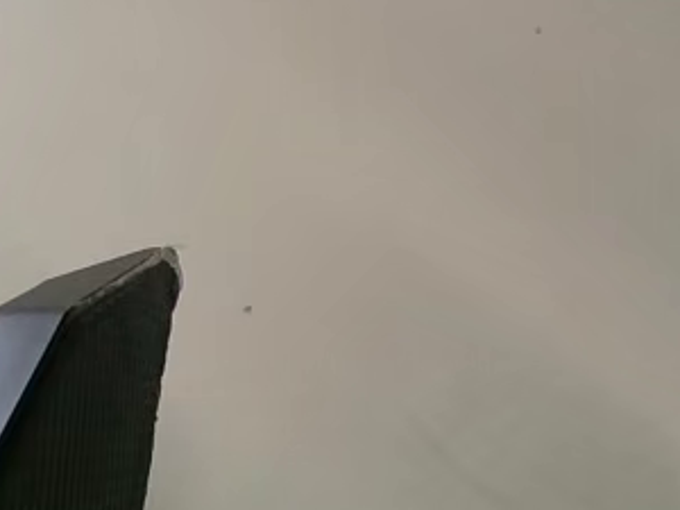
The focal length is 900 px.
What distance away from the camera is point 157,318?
0.325 feet

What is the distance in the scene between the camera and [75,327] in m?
0.076

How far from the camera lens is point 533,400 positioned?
0.149m

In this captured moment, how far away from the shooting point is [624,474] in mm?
140

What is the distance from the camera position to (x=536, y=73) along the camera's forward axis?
0.187 metres

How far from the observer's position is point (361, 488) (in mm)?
142

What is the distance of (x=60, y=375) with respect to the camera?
0.072 meters

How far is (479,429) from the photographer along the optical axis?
14.8 cm
